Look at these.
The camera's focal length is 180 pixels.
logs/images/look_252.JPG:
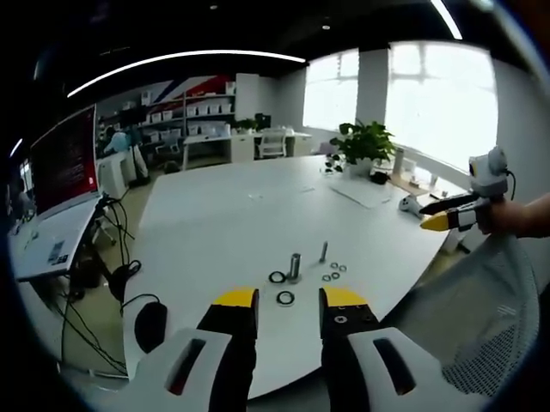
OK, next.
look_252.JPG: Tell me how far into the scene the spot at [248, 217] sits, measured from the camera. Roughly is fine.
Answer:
Somewhere near 23 inches.
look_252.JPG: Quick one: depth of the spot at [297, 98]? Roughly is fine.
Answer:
That's 174 inches.
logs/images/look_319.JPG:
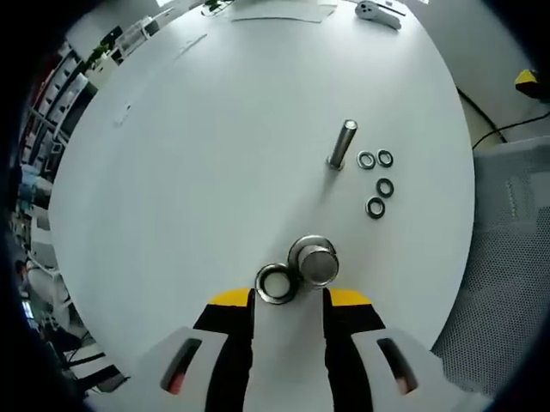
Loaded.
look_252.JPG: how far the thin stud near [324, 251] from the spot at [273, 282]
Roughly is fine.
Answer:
Roughly 5 inches.
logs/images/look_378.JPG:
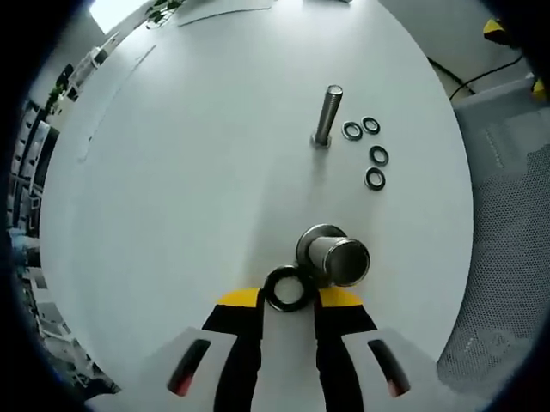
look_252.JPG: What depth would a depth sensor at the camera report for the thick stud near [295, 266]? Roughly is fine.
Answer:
Roughly 14 inches.
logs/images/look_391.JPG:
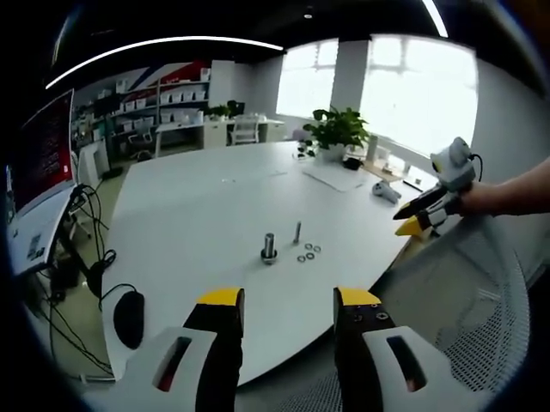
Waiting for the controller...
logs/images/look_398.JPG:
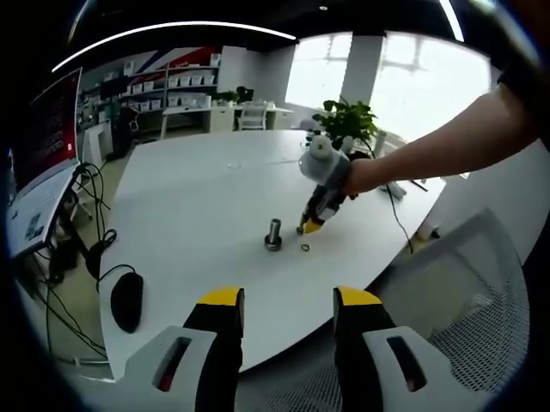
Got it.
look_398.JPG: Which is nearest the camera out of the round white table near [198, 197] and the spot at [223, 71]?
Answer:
Looks like the round white table near [198, 197].
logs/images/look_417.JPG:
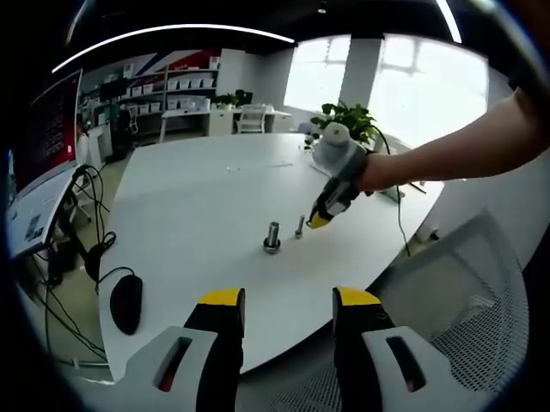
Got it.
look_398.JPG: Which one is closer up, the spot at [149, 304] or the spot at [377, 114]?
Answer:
Looks like the spot at [149, 304].
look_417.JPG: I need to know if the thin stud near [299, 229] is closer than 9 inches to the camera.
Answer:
No
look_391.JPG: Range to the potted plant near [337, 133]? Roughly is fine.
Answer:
The depth is 42 inches.
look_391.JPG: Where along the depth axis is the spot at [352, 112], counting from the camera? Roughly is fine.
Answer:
It's 41 inches away.
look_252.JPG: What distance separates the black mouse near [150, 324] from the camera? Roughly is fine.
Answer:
It's 8 inches away.
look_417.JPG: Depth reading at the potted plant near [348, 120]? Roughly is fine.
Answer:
39 inches, roughly.
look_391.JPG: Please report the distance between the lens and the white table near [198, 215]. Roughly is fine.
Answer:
I'd say 19 inches.
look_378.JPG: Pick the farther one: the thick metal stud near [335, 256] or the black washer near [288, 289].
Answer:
Looks like the black washer.
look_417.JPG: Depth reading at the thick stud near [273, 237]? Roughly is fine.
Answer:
Roughly 14 inches from the viewpoint.
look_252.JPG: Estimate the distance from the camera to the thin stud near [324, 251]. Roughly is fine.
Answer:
16 inches or so.
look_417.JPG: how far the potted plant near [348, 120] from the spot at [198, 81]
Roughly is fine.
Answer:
The distance is about 202 inches.
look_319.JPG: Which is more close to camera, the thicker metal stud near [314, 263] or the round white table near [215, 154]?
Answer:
The thicker metal stud is closer.
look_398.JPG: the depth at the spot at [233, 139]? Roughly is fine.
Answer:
It's about 39 inches away.
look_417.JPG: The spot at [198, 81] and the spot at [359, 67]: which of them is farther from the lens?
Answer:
The spot at [198, 81] is the farther one.
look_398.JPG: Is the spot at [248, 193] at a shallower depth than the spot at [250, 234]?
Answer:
No
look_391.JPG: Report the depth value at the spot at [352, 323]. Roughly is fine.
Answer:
It's about 3 inches away.
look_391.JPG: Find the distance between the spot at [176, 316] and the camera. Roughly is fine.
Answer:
Looks like 9 inches.
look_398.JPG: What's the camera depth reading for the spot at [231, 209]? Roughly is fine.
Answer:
18 inches from the camera.
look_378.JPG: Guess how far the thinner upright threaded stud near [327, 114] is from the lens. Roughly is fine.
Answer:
Close to 4 inches.
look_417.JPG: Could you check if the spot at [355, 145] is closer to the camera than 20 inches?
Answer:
Yes
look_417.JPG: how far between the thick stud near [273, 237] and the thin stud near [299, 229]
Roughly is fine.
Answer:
4 inches or so.
